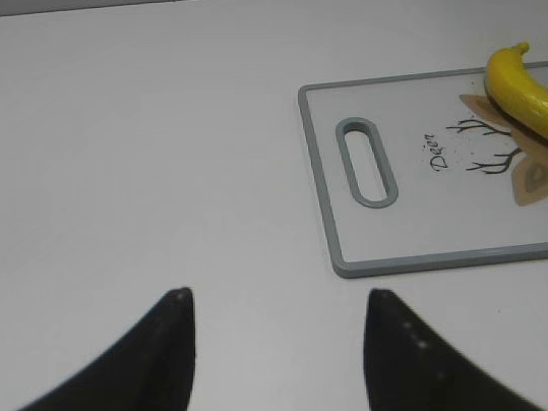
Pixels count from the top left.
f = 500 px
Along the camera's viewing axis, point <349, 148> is 0.470 metres out.
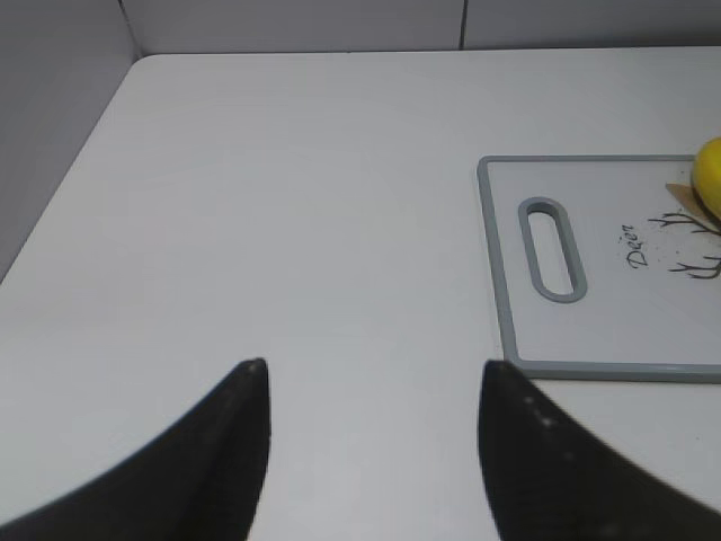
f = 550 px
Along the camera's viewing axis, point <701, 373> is 0.367 metres out.
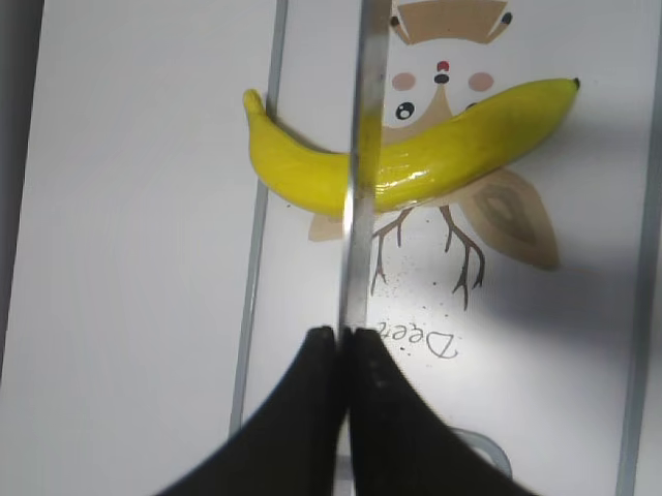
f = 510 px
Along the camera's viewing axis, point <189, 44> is 0.345 metres out.
